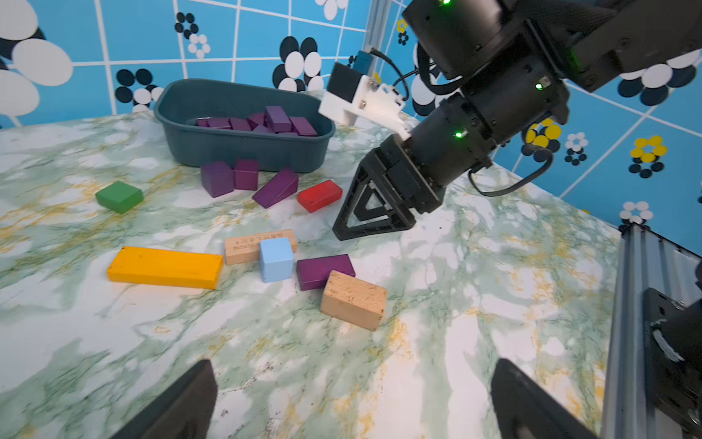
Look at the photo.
[request] Report the depth value at pixel (267, 6). A rough figure will do.
[reply] 0.55m
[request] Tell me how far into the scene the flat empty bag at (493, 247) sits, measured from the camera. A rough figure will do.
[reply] No flat empty bag in view, so I can't say.
[request] Point to the red brick.
[reply] (318, 195)
[request] Give me the depth of pixel (432, 103). A rough figure will do.
[reply] 0.77m
